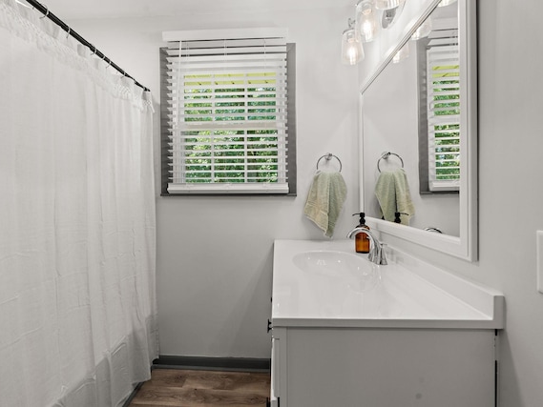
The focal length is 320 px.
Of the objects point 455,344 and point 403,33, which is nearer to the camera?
point 455,344

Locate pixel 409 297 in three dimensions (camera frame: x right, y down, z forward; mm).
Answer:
(414, 284, 979)

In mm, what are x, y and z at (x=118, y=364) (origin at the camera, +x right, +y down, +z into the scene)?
(-784, 827, 1611)

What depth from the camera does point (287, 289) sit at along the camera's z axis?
102 centimetres

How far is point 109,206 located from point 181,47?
122 cm

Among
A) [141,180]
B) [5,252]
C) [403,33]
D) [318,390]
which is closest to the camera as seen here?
[318,390]

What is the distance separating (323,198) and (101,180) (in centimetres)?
124

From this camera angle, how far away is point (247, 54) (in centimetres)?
210

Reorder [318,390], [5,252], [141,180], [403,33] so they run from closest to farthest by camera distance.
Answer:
[318,390] < [5,252] < [403,33] < [141,180]

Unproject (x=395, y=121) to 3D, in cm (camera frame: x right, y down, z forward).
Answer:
(56, -37, 147)

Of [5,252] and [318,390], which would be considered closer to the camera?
[318,390]

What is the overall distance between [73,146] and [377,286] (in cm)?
127

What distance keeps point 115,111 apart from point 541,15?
5.33 feet

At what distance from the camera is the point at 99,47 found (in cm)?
216

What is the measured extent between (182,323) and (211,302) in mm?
248

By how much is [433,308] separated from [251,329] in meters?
1.49

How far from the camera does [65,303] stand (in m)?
1.19

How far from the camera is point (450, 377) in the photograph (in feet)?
2.56

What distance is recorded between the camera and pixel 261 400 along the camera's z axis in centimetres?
180

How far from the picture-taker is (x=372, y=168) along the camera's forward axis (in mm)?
1806

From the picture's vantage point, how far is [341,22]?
6.88ft

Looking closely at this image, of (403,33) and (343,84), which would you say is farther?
(343,84)

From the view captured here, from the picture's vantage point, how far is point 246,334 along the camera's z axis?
2134 mm
